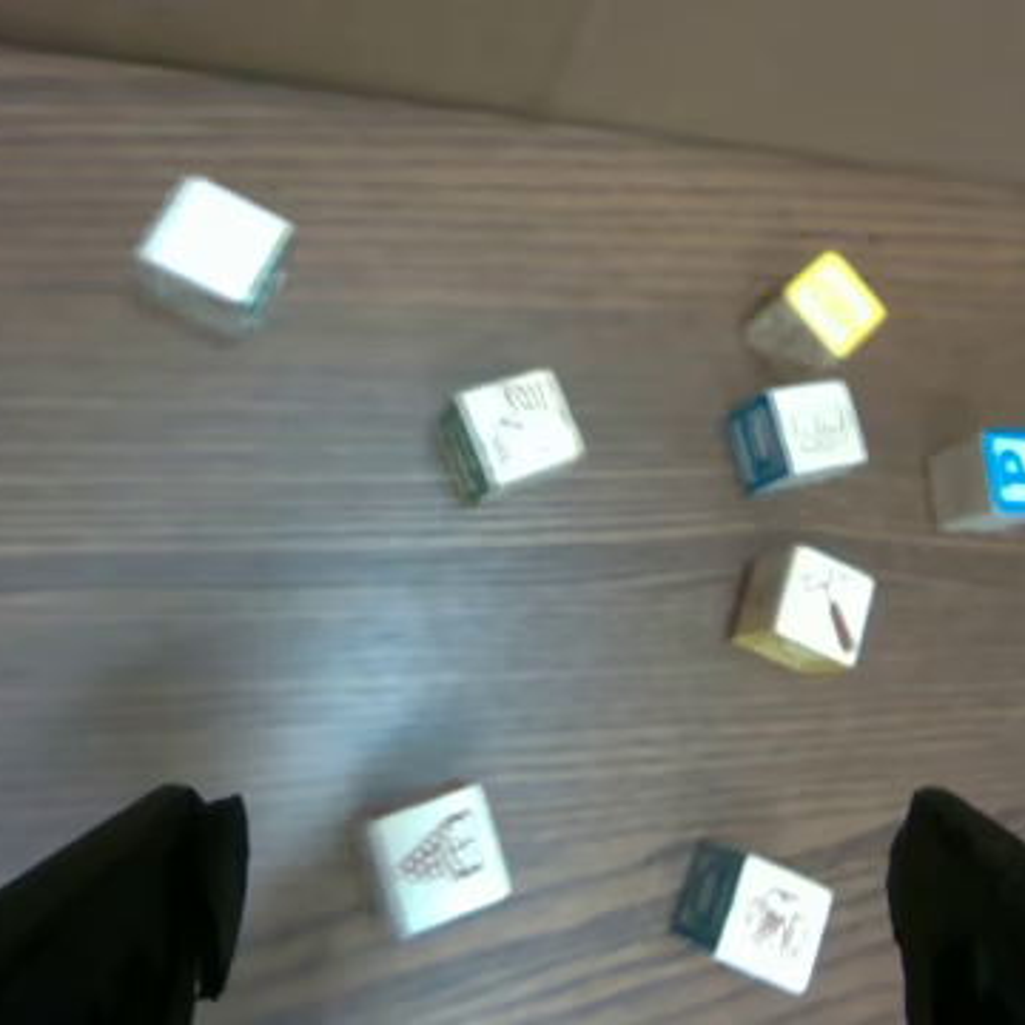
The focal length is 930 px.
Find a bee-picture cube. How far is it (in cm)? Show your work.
Position in the image: (220, 240)
Edge pixels: (185, 317), (244, 200)
Apparent size = √((244 - 185)² + (317 - 200)²) = 131 px
Real size ≈ 4.0 cm
Depth = focal length × real size / apparent size = 930 × 4.0 / 131 = 28.4 cm
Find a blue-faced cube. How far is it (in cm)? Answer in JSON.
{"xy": [997, 488], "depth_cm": 32.7}
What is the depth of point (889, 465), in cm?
35.4
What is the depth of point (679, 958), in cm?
28.7
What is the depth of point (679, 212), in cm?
35.3
